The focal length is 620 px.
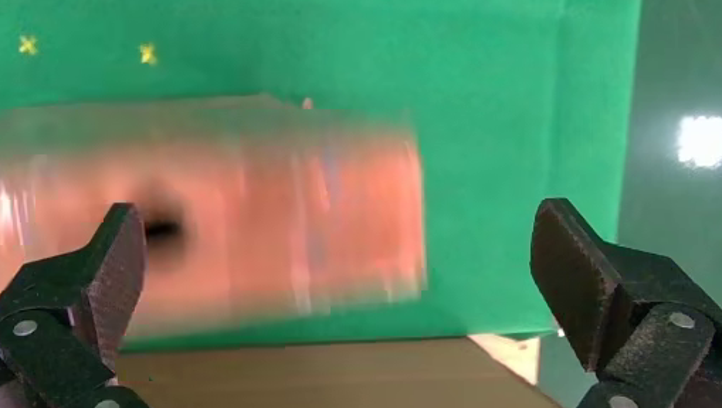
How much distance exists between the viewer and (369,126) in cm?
40.3

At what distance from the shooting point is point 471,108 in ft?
1.386

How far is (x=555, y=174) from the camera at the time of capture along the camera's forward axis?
0.446 meters

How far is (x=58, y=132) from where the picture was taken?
345mm

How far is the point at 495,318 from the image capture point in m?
0.450

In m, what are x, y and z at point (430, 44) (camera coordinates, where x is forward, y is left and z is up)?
(0.407, -0.045, 0.105)

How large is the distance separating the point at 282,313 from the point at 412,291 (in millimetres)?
90

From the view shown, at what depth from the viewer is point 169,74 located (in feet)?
1.189

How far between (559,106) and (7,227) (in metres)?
0.362

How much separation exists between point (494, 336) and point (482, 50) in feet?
0.656

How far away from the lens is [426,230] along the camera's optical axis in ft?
1.396

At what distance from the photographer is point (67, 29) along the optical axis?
0.342 metres

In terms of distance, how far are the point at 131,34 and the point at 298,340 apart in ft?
0.732

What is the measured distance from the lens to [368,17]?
1.289 ft

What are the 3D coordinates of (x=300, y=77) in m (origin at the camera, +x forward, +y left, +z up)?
(0.386, 0.039, 0.080)

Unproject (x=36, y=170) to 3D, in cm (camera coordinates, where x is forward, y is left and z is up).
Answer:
(33.9, 18.7, 1.9)

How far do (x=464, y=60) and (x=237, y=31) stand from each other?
0.495ft
